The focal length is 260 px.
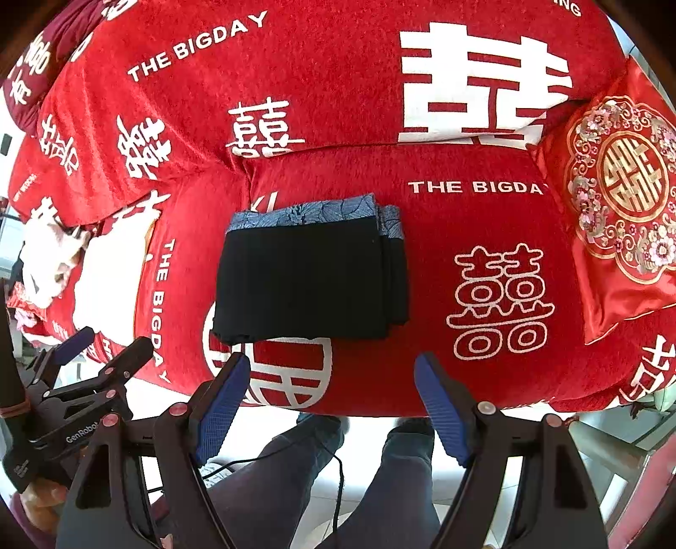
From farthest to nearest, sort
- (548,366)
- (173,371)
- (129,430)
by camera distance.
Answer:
(173,371), (548,366), (129,430)

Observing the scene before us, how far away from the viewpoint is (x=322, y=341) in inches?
15.44

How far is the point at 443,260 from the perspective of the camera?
373 millimetres

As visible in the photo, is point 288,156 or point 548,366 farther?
point 288,156

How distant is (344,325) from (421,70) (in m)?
0.435

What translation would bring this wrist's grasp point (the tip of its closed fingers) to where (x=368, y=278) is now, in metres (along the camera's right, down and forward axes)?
(0.044, -0.048, 0.195)

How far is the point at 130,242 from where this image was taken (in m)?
0.559

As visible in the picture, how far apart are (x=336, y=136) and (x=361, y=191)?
12.2 cm

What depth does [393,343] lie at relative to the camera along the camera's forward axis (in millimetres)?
368

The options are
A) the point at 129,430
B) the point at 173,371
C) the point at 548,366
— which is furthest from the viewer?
the point at 173,371

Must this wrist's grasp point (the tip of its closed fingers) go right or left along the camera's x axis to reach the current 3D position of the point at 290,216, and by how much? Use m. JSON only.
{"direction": "left", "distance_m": 0.063}

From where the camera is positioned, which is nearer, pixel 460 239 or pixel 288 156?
pixel 460 239

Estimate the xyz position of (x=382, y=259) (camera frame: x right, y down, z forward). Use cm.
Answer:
(6.5, -3.5, 33.2)

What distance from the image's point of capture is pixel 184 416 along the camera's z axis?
72 millimetres

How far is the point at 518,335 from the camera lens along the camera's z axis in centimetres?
32.2

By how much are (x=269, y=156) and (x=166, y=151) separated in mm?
260

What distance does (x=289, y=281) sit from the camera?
0.355 meters

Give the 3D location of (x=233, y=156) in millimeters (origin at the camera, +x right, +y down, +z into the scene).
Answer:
(-217, -289, 495)

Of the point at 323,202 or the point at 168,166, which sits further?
the point at 168,166

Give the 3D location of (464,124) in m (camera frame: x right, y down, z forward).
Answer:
(0.243, -0.299, 0.367)

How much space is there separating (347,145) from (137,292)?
1.945 feet

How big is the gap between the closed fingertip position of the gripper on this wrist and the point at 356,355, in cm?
26.0

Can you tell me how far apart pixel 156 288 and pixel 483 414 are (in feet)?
2.052

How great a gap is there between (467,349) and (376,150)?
39.5cm

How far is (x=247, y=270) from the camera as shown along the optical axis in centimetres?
37.5

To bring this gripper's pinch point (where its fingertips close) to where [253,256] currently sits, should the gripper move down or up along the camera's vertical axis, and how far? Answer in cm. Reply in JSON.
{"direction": "up", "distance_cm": 8.2}

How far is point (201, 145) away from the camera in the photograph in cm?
45.7
